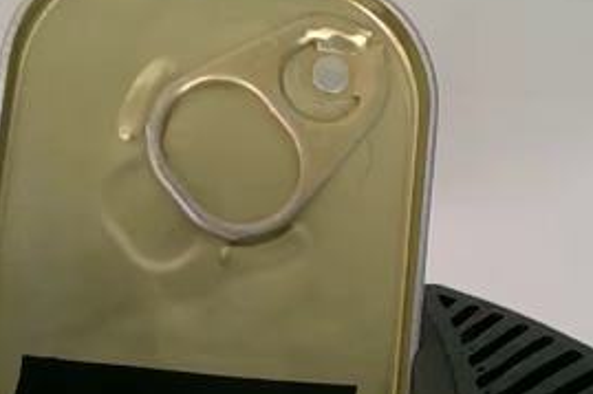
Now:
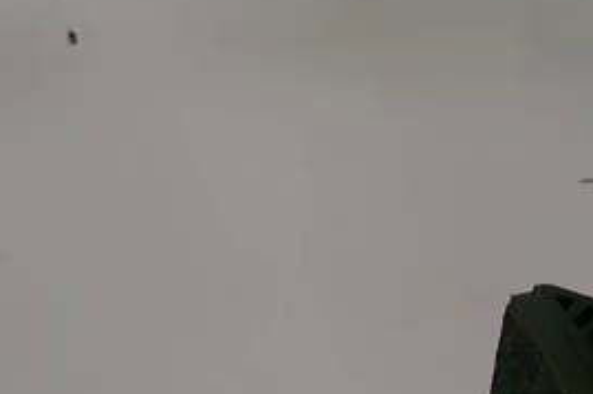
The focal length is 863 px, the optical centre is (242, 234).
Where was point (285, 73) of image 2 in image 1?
hidden
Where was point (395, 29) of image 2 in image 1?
[464, 171]
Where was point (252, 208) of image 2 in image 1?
hidden
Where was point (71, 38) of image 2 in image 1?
hidden
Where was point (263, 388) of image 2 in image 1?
out of view
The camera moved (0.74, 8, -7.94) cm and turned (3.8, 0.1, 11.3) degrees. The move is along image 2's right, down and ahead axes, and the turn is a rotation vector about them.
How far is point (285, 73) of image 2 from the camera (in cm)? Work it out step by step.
Match in image 1: hidden, so can't triangulate
Estimated depth ≈ 40.1 cm
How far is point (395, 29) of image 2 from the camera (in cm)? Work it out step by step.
Match in image 1: (464, 171)
Lens distortion: small
With the camera's turn undone = (464, 171) rotated by (-3.8, -0.1, -11.3) degrees = (451, 186)
Disparity in y = 186 − 29 = 157 px
Pixels from centre = 186 − 234 = -48 px
Depth = (focal length × move down − pixels from centre × move ahead) ÷ disparity = (863 × 8 − (-48) × (-7.94)) ÷ 157 = (6904 − 381.12) ÷ 157 = 6522.88 ÷ 157 = 41.5 cm
